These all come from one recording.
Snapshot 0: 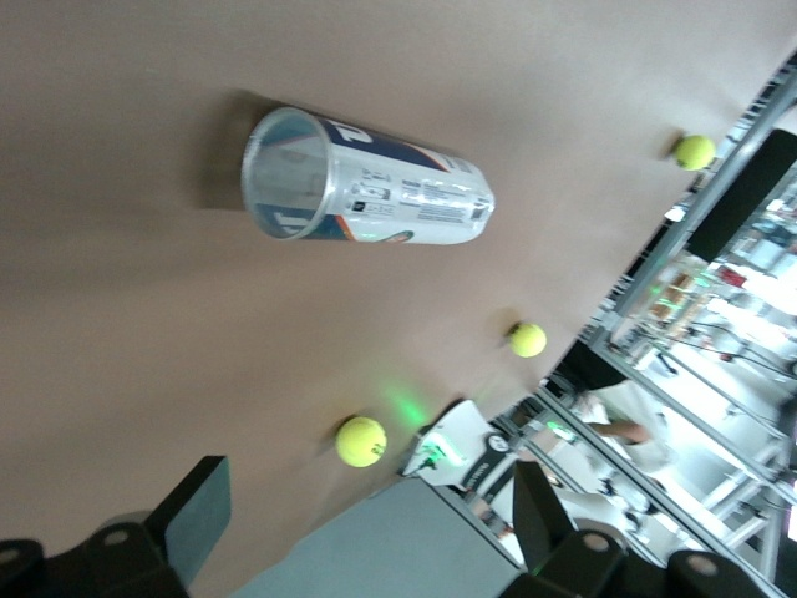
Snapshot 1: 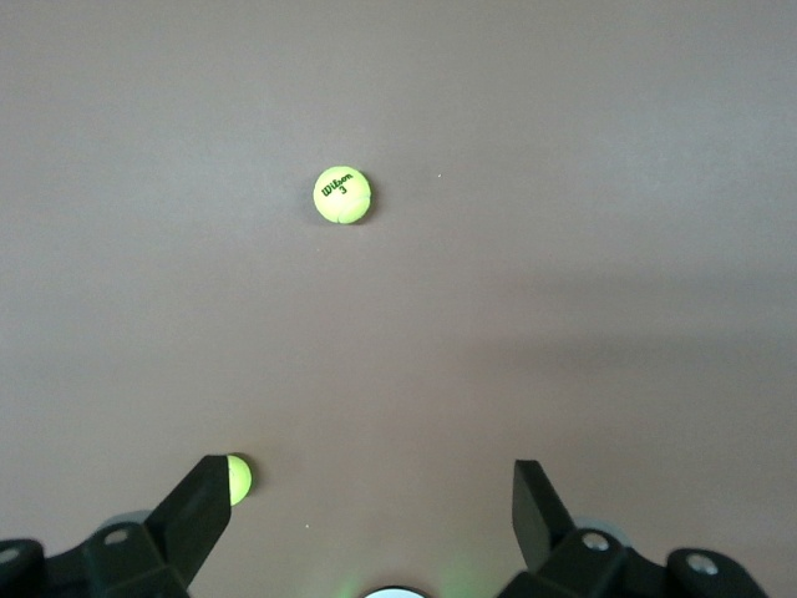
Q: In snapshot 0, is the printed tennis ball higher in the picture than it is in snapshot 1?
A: no
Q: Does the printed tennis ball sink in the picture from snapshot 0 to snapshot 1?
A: no
